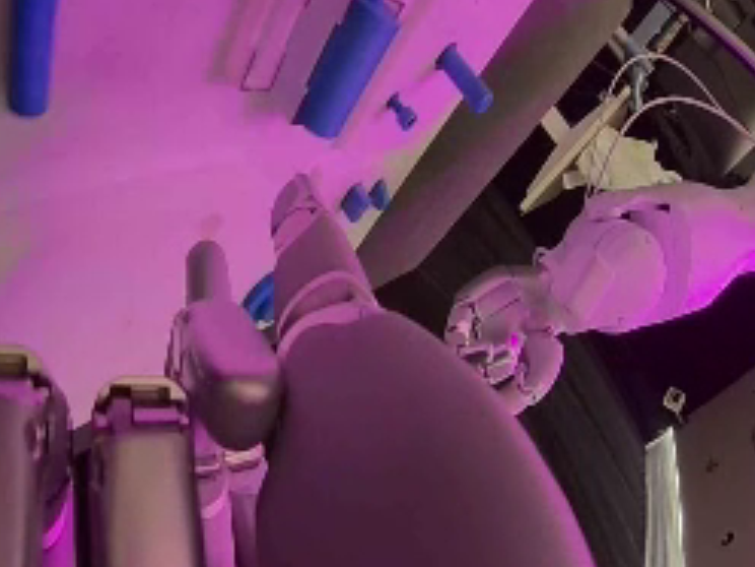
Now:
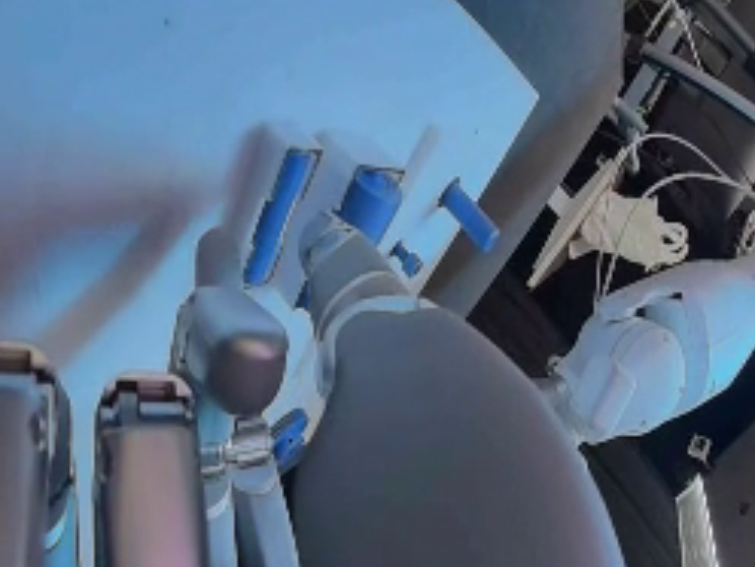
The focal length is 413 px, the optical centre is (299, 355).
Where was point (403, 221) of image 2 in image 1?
[401, 68]
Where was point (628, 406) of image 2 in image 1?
[605, 297]
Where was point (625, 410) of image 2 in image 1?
[602, 300]
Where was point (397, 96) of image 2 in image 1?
out of view
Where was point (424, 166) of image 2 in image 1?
[424, 16]
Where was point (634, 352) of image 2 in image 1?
[616, 246]
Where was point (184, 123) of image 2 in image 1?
out of view
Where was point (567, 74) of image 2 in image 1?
out of view
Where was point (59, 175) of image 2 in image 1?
out of view
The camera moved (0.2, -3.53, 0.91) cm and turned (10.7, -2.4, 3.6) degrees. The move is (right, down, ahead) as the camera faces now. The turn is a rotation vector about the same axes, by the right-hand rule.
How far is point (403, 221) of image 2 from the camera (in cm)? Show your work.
Same point in image 1: (401, 68)
Lens distortion: too large to triangulate
Depth by eye ≈ 25.1 cm
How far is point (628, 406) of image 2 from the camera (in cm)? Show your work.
Same point in image 1: (605, 297)
Lens distortion: too large to triangulate
Depth by eye ≈ 28.9 cm
